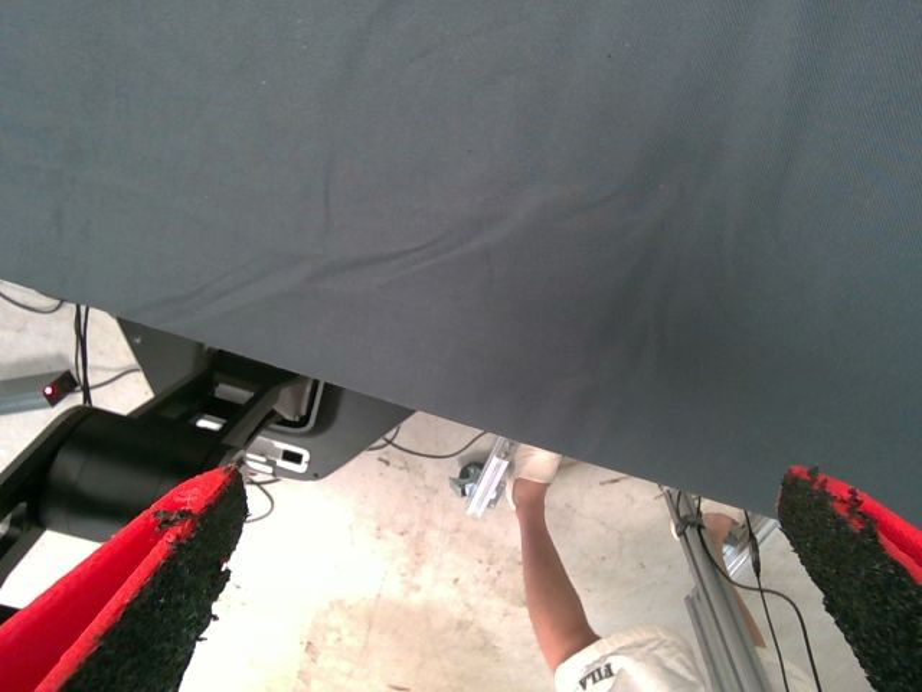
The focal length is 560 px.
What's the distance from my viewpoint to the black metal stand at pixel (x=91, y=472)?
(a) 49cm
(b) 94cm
(a) 49cm
